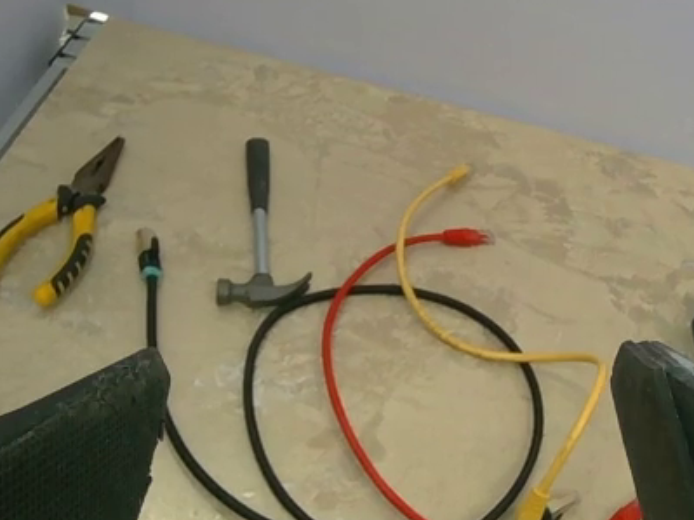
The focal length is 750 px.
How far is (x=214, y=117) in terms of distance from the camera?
64.4 cm

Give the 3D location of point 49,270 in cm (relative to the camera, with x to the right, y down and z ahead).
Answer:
(-19.3, 0.6, 51.8)

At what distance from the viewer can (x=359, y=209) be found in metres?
0.603

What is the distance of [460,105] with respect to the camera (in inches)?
28.26

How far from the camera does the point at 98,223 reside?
551 millimetres

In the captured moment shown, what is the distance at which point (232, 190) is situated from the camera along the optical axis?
59.2 cm

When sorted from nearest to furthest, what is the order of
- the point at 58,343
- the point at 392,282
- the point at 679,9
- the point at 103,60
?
1. the point at 58,343
2. the point at 392,282
3. the point at 679,9
4. the point at 103,60

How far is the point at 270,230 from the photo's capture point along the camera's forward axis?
57.2 centimetres

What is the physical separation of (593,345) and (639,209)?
177mm

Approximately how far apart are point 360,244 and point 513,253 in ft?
0.415

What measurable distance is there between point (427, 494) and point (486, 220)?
24.9cm

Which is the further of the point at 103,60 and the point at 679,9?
the point at 103,60

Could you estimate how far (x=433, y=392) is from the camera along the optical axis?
50.3 cm

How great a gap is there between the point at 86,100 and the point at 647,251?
0.489 metres

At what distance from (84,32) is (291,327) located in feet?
1.221

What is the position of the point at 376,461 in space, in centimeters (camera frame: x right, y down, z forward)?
(1.9, 12.4, 46.5)

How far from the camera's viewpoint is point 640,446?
0.419ft

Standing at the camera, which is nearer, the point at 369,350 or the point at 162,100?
the point at 369,350

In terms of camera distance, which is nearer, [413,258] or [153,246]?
[153,246]

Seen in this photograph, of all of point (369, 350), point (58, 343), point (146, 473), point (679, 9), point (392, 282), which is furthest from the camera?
point (679, 9)

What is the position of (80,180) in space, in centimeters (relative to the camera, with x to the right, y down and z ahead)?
(-18.7, -5.8, 55.8)

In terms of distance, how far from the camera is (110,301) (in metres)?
0.510

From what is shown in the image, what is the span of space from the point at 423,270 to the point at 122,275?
8.41 inches
